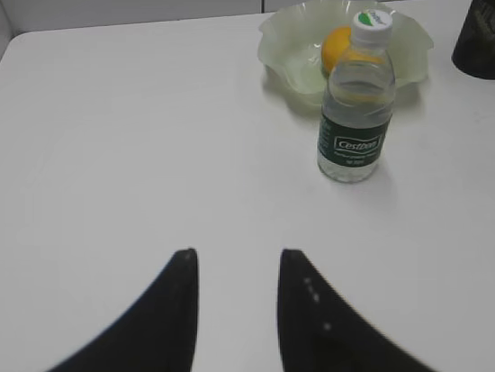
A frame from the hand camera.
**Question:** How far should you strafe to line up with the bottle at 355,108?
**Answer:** 10.8 centimetres right.

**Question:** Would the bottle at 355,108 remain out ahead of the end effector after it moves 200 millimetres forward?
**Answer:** Yep.

